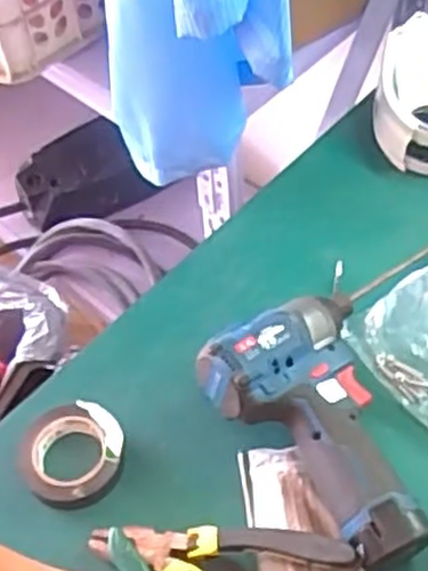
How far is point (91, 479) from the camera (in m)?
0.562
